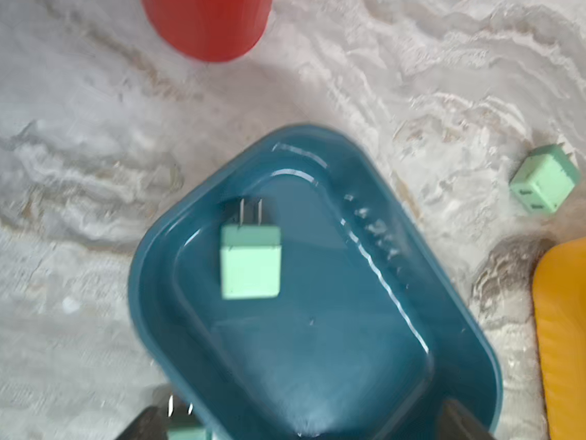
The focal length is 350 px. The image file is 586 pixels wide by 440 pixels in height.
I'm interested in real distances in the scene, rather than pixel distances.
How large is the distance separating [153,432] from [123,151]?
0.200 metres

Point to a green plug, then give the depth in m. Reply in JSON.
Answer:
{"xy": [249, 261], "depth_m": 0.233}

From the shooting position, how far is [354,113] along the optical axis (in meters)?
0.282

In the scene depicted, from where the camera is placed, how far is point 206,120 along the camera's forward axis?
0.839 ft

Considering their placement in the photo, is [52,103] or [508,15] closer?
[52,103]

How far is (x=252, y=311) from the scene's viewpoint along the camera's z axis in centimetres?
26.2

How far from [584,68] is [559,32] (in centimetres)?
4.2

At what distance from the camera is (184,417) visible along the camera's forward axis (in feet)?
0.809

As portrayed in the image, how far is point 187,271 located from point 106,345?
0.070m

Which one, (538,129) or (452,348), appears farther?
(538,129)

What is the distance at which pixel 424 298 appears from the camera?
263mm

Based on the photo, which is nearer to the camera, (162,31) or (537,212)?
(162,31)

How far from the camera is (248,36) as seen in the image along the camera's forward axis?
23.9 centimetres

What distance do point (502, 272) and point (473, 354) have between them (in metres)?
0.098

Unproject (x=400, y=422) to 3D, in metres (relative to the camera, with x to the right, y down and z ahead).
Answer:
(0.089, 0.157, 0.284)

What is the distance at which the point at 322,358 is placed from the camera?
0.901 feet

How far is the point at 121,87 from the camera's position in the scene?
0.243 meters

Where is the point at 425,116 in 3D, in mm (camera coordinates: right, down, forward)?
(116, -84, 297)
